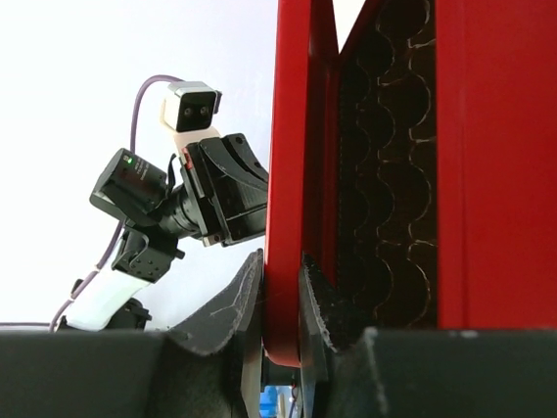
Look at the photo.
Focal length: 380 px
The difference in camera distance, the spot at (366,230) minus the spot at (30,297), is -80 centimetres.
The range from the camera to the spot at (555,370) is 3 centimetres.
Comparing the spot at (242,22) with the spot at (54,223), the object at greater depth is the spot at (54,223).
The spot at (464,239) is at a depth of 12 centimetres.
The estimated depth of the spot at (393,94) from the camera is 21 centimetres.
